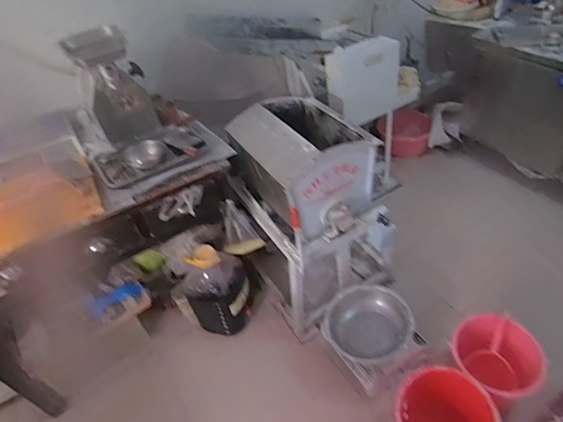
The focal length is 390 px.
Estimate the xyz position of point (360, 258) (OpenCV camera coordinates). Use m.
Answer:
(0.468, 0.280, 2.242)

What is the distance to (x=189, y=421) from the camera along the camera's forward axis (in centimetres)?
165.4

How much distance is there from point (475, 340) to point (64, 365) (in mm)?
1727

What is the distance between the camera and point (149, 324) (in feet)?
6.991

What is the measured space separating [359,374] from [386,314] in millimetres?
288

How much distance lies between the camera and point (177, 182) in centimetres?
150.4

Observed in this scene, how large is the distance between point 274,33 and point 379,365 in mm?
1693

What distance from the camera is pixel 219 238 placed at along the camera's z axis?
7.532 feet

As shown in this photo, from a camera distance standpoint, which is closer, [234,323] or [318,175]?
[318,175]

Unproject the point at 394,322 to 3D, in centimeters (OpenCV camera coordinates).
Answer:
(50.5, 49.6, 167.2)

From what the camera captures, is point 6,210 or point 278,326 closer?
point 6,210

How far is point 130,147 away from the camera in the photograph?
1.547m

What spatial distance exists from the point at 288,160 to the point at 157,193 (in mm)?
497

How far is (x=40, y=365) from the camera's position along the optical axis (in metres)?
1.672

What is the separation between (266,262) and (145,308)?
0.636m

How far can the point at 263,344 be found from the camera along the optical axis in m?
1.878

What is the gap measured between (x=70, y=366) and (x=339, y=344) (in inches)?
45.18

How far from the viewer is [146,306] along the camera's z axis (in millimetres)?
1829

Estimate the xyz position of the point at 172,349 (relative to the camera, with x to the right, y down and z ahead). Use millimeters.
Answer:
(-522, 673, 1937)

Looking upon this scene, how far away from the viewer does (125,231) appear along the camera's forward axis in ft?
4.861

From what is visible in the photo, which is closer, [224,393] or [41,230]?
[41,230]

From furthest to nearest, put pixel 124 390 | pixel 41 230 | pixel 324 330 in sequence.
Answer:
pixel 124 390
pixel 324 330
pixel 41 230

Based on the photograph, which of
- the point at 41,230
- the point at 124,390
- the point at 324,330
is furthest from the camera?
the point at 124,390
